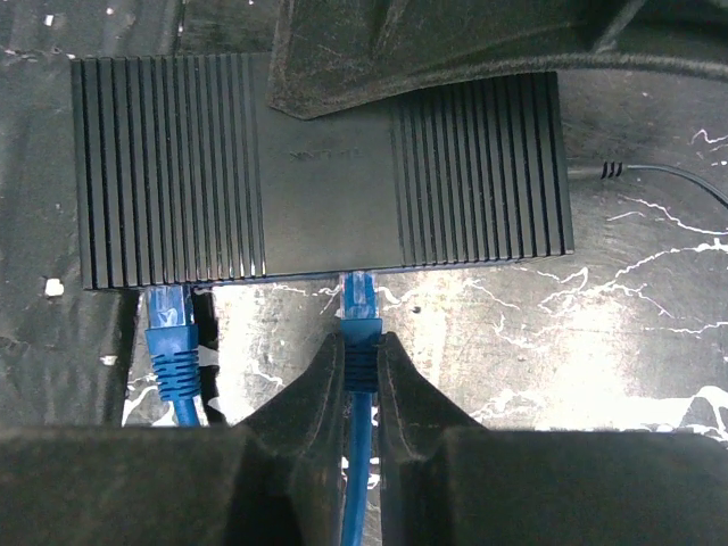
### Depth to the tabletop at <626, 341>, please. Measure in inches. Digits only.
7

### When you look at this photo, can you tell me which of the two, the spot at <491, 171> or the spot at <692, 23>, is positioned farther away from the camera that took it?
spot at <491, 171>

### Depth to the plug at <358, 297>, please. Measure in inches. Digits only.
6

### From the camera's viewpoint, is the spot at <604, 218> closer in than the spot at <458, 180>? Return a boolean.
False

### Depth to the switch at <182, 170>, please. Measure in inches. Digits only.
5

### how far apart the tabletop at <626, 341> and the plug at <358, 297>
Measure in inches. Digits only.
4

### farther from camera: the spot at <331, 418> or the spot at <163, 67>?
spot at <163, 67>

